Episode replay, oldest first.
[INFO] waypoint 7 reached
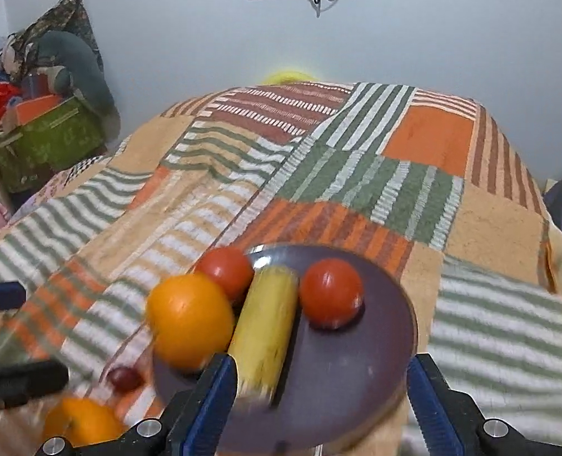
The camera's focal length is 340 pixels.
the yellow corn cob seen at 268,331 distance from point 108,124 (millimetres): 1712
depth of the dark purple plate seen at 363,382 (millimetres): 195
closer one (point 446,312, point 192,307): point 192,307
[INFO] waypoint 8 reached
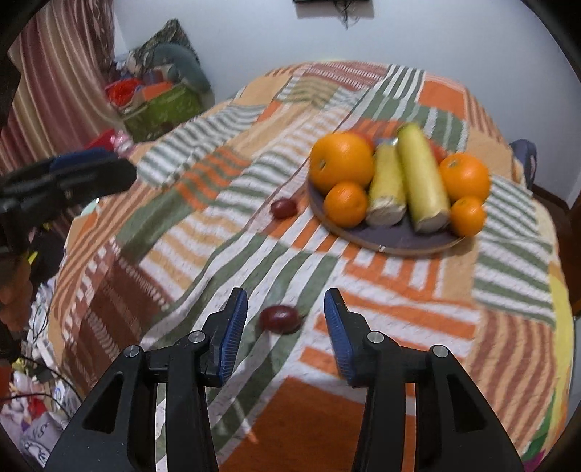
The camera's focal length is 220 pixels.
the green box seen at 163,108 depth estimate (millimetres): 1110
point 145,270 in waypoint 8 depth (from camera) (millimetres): 196
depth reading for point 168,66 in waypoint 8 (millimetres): 1005
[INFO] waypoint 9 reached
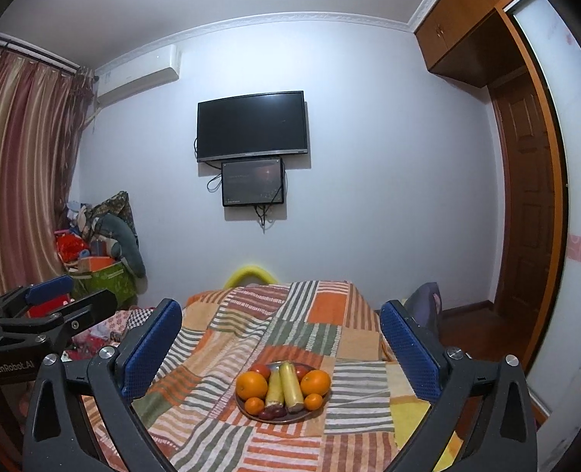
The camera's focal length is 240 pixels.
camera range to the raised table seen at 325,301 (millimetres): 812
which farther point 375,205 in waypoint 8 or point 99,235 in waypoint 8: point 99,235 in waypoint 8
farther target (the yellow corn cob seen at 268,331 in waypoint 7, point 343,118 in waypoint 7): point 343,118 in waypoint 7
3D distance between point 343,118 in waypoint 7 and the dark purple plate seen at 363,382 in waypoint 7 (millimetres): 404
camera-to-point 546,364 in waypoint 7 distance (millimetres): 192
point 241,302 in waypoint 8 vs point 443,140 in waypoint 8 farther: point 443,140 in waypoint 8
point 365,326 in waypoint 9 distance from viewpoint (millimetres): 682
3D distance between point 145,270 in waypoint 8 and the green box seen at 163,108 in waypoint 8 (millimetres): 1421
